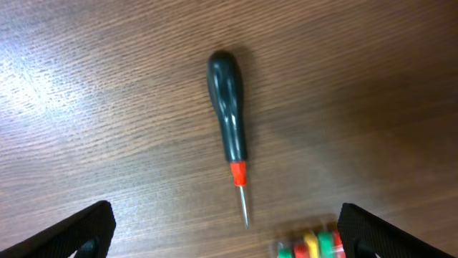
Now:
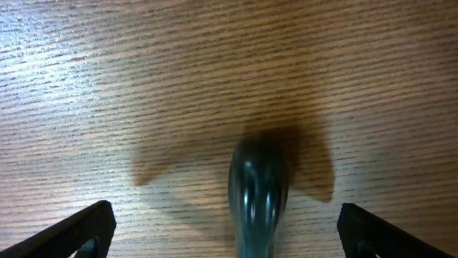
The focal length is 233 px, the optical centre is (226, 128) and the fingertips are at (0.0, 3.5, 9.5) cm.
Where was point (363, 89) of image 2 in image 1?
[276, 17]
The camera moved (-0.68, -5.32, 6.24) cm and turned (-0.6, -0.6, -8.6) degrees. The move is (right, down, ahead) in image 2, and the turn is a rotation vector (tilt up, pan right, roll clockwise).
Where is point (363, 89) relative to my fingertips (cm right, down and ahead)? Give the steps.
Same point in image 1: (276, 17)
Lens distortion: small
With the camera's turn undone = (276, 17) rotated by (0.6, 0.6, 8.6) degrees = (295, 23)
Shift in x = 295 - 363 = -68 px
Pixels from centre = 295 - 226 = 69 px
Depth = (focal length × move right - pixels from centre × move ahead) / shift = (233 × (-0.68) - 69 × 6.24) / (-68) = (-158.44 - 430.56) / (-68) = -589 / (-68) = 8.7 cm
Right of the camera = (x - centre x) × depth / focal length = (363 - 226) × 8.7 / 233 = 5.1 cm
Down from the camera = (y - centre y) × depth / focal length = (89 - 128) × 8.7 / 233 = -1.5 cm
From the fingertips = (right, down, depth) - fingertips = (5.1, -1.5, 8.7) - (0.0, 3.5, 9.5) = (5.1, -5.0, -0.8) cm
Between the fingers? no
